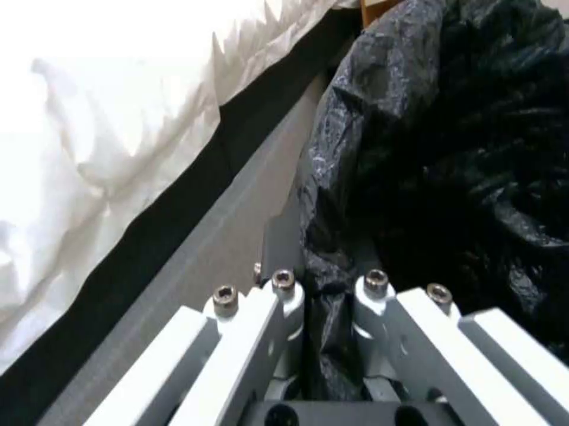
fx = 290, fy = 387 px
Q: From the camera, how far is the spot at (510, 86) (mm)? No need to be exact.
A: 140mm
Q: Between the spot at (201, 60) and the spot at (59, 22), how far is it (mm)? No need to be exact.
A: 174mm
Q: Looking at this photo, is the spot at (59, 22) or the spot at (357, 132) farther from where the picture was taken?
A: the spot at (59, 22)
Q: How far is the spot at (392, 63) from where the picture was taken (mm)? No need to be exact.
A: 109mm
